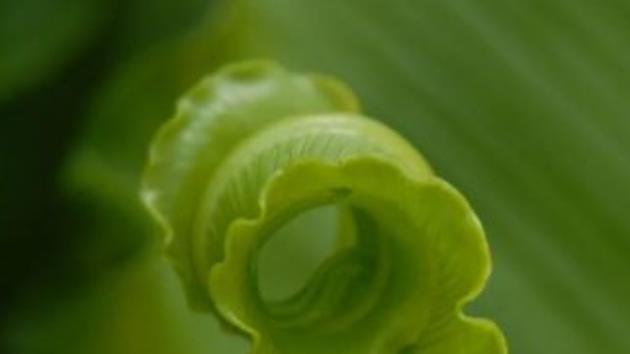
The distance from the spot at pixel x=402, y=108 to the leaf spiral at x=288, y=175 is 106 millimetres.
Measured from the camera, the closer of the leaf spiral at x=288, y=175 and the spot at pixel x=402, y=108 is the leaf spiral at x=288, y=175.
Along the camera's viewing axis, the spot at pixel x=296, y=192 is 255 millimetres out.
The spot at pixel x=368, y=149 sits 257 millimetres from the camera.
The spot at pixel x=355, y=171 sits 253 millimetres from the camera.
